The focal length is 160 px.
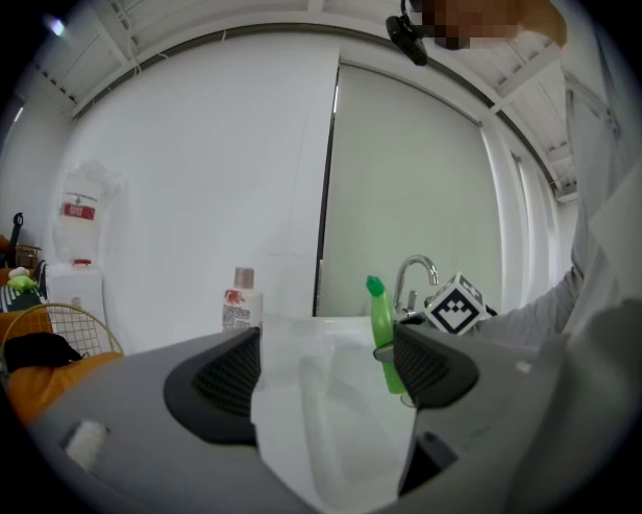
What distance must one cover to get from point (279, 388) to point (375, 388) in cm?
28.1

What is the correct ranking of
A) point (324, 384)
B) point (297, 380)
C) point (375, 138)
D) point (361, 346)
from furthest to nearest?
point (375, 138)
point (361, 346)
point (324, 384)
point (297, 380)

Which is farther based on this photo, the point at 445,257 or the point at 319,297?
the point at 445,257

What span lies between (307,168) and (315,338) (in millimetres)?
541

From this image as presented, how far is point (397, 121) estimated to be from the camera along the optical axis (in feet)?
2.375

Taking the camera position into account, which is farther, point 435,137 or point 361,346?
point 435,137

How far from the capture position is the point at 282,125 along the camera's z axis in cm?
48.6

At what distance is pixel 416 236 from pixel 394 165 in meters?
0.389

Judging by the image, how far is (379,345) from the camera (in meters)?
0.249

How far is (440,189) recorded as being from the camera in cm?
73.3

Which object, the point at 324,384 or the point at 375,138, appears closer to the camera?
the point at 324,384

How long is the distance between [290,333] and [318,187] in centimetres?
46.5

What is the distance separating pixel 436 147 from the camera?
2.467ft

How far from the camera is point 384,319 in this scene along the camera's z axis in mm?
261

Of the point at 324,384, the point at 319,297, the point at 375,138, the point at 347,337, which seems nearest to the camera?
the point at 324,384

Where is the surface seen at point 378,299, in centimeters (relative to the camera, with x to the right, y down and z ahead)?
(11.0, 8.2, 28.3)

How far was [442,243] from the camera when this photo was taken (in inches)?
28.20

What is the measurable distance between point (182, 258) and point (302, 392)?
0.535 metres

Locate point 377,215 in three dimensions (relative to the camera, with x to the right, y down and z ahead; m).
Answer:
(0.258, -0.190, 0.675)

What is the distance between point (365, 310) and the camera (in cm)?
65.0

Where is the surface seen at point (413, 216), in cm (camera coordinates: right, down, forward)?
(46.0, -20.3, 69.8)

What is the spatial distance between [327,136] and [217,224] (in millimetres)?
505

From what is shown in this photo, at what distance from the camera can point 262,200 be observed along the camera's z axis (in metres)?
0.471
